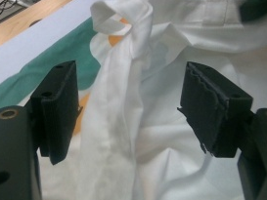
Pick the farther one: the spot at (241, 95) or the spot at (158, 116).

the spot at (158, 116)

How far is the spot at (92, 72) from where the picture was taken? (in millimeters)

approx. 289 millimetres

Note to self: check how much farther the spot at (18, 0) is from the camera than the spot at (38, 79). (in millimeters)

approx. 1458 millimetres

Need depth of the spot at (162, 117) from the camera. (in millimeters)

approx. 240 millimetres

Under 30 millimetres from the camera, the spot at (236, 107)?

no

